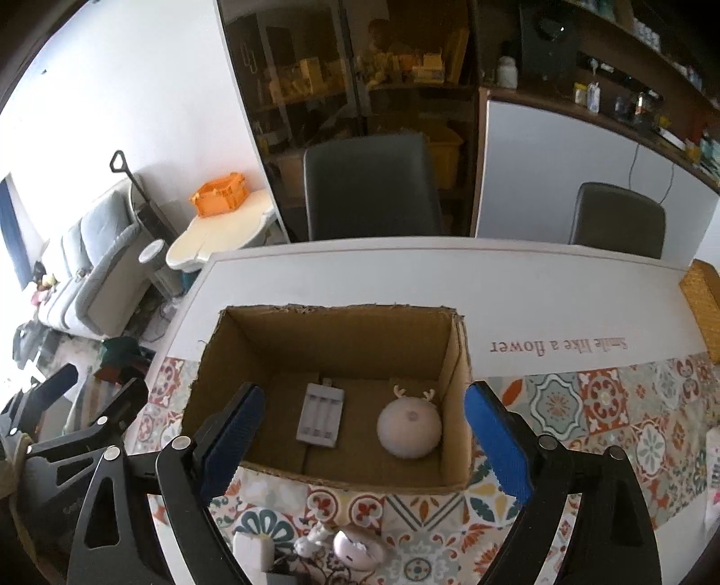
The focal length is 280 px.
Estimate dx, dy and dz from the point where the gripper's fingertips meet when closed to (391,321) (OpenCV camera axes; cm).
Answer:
(2.3, -2.6, 11.5)

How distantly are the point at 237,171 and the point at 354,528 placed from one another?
1663mm

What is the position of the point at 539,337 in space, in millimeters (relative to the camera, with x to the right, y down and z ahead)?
(267, 42, 362)

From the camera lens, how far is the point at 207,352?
23.4 cm

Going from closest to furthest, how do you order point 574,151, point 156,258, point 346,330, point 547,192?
point 346,330 → point 574,151 → point 547,192 → point 156,258

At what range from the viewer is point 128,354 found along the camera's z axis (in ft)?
1.37

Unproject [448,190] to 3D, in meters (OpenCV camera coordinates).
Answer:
(0.356, -0.505, 1.056)

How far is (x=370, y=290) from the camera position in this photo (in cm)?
46.7

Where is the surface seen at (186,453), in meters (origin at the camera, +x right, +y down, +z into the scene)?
(-0.054, 0.044, 0.064)

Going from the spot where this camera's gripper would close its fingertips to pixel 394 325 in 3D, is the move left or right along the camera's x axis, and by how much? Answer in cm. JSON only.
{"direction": "right", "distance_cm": 2.6}

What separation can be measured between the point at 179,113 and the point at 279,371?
1.65m

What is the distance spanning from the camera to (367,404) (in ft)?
1.07

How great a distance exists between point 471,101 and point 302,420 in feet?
3.56

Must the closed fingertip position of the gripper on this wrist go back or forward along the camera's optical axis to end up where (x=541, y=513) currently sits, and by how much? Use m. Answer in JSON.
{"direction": "back", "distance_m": 0.086}

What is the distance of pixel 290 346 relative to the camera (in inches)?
11.75

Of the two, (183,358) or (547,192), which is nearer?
(183,358)

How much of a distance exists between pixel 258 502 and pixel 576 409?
437 mm

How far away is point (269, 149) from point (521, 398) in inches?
45.94

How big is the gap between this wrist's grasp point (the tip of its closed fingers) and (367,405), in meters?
0.21

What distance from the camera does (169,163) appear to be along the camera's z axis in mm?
1256

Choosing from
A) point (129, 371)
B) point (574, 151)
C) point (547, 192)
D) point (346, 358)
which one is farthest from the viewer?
point (547, 192)

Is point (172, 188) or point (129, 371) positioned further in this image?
point (172, 188)

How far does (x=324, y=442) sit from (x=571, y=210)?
1125mm

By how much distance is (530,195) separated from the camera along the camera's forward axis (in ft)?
2.67

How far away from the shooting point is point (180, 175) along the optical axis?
132.9 centimetres

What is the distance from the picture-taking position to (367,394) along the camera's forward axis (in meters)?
0.34
